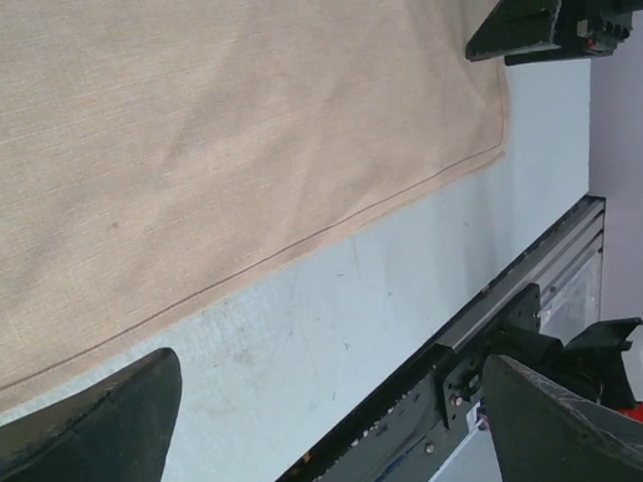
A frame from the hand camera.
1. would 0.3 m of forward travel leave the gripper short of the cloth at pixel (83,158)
no
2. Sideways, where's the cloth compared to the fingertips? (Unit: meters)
left by 0.112 m
